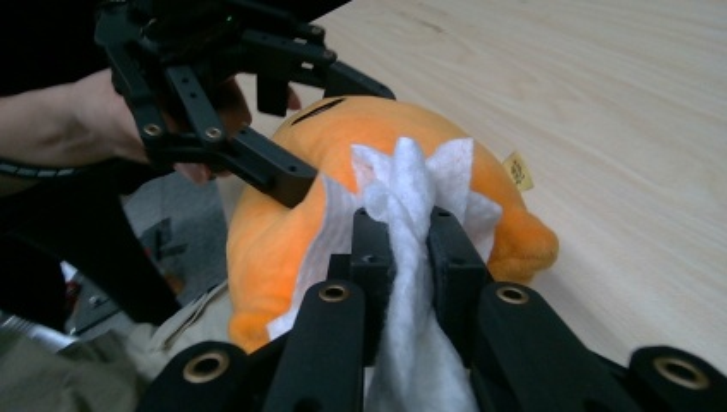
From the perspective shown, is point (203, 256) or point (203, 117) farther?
point (203, 256)

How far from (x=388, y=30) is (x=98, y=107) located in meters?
0.313

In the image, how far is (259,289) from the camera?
0.345 feet

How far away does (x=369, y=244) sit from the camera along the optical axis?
8.1 cm

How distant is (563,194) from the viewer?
20.9cm

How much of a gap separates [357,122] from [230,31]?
0.094 m

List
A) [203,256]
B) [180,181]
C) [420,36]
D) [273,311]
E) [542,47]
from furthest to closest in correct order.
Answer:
[180,181] > [203,256] > [420,36] > [542,47] > [273,311]

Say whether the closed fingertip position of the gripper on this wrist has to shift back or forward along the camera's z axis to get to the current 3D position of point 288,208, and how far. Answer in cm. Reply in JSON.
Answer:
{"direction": "forward", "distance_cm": 3.6}

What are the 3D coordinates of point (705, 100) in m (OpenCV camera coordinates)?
(0.205, -0.063, 0.222)

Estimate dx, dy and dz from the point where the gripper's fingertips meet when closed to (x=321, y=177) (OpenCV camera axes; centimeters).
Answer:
(-2.2, -1.6, 0.8)

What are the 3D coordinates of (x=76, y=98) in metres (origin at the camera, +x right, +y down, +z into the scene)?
(-0.167, -0.062, 0.215)

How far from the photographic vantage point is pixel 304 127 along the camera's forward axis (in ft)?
0.529

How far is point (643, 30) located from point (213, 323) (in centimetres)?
42.2

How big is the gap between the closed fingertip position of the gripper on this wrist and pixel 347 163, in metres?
0.025

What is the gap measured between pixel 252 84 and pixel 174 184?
1391 mm

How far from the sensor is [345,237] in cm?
10.0

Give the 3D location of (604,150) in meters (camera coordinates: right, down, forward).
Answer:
(0.144, -0.033, 0.220)

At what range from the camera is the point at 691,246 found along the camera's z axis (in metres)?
0.170

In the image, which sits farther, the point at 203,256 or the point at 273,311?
the point at 203,256

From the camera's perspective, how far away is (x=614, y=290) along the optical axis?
0.168 meters

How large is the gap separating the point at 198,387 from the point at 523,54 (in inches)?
13.33

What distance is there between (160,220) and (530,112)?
1.541 meters

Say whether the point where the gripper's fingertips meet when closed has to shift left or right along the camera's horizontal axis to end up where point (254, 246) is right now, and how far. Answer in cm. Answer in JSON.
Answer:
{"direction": "left", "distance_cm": 4.4}

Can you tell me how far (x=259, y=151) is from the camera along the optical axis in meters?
0.140

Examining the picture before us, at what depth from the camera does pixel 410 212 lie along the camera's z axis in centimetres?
9.2

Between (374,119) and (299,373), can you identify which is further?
(374,119)

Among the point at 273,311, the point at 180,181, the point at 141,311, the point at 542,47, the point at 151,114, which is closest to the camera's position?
the point at 273,311
